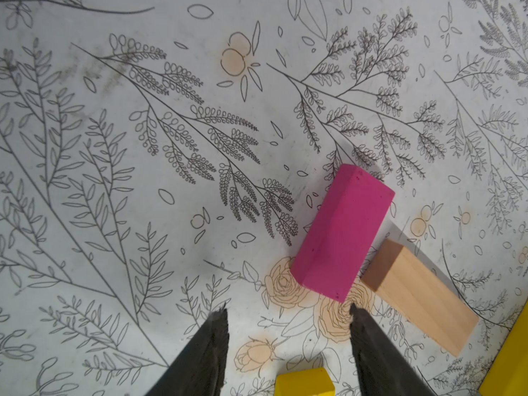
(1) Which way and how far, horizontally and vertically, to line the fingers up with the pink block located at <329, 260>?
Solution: right: 2.2 centimetres, then up: 0.4 centimetres
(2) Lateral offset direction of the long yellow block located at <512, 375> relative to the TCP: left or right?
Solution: right
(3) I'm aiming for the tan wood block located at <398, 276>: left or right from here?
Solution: right
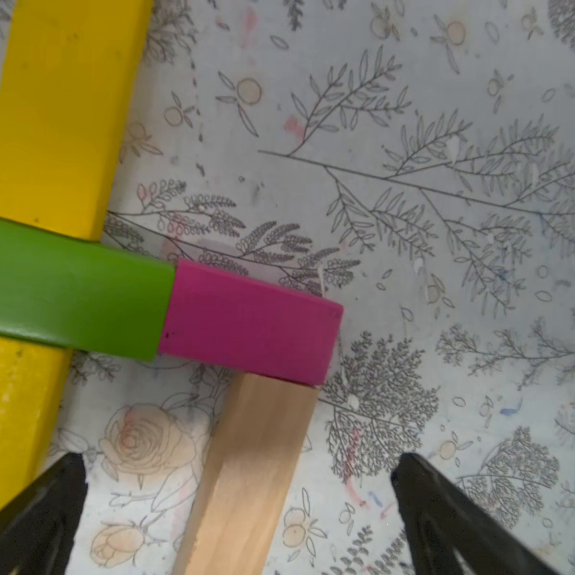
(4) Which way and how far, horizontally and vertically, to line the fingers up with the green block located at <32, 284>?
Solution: left: 6.0 centimetres, then up: 4.8 centimetres
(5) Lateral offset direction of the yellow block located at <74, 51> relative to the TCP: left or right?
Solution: left
